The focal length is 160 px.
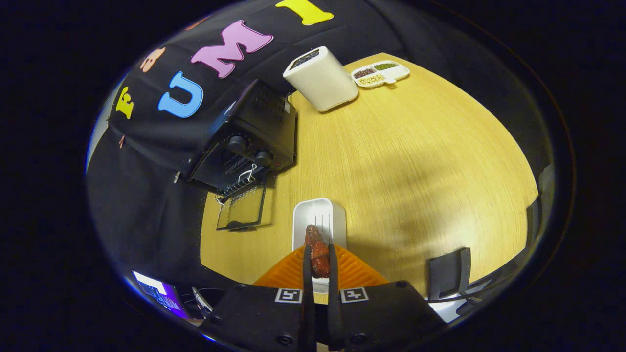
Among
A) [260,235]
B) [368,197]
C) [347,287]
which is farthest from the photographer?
[260,235]

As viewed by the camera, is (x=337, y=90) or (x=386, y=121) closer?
(x=386, y=121)

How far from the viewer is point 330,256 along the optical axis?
4.57 inches

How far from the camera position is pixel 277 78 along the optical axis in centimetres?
59.1

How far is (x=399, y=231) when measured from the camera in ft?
0.574

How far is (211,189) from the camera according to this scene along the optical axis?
44.7 cm

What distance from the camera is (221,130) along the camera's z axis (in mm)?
235

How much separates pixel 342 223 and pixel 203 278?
1.169 metres

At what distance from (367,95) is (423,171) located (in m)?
0.257

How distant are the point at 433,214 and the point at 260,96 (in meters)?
0.432

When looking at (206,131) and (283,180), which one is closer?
(283,180)

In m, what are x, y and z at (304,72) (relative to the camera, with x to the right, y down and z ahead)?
(-0.026, -0.255, 0.249)

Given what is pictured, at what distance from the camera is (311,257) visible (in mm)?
116

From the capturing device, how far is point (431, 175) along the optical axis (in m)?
0.175

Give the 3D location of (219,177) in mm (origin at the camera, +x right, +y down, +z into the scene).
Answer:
(-343, -21, 486)

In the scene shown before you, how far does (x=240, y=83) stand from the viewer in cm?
57.3

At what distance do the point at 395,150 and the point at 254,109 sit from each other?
286mm

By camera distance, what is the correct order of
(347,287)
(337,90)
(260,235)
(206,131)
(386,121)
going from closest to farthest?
1. (347,287)
2. (386,121)
3. (337,90)
4. (260,235)
5. (206,131)

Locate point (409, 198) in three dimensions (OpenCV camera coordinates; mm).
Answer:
(120, 24, 185)

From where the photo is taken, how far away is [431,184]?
171 mm

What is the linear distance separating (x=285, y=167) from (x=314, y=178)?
107 millimetres

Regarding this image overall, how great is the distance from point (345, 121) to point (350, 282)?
1.100 ft

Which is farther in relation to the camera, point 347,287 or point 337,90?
point 337,90
